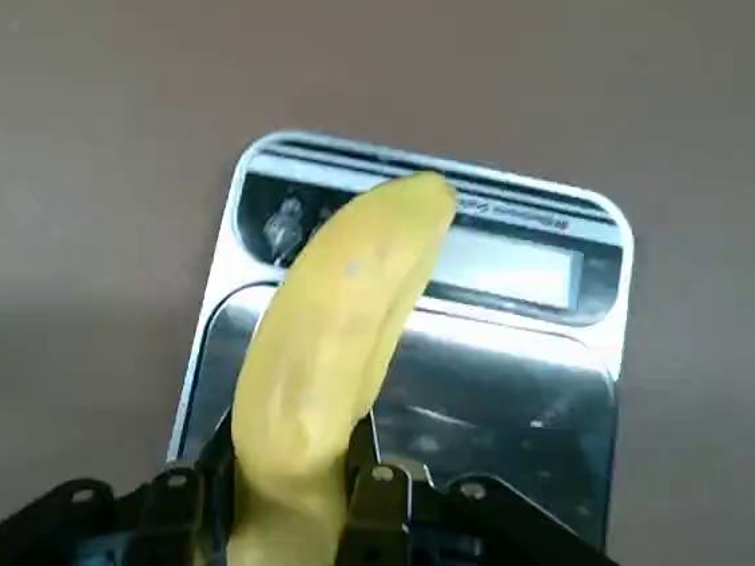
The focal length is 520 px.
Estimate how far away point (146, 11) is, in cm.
23.6
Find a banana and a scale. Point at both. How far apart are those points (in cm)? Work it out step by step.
Banana: at (325, 338), depth ~ 13.3 cm
Scale: at (501, 382), depth ~ 18.7 cm
Gap in the image plane ~ 6.9 cm
Depth gap = 18.7 - 13.3 = 5.4 cm
Distance = sqrt(gap in the image plane**2 + depth gap**2) = sqrt(6.9**2 + 5.4**2) = 8.8 cm
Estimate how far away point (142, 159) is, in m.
0.223
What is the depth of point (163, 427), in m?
0.202
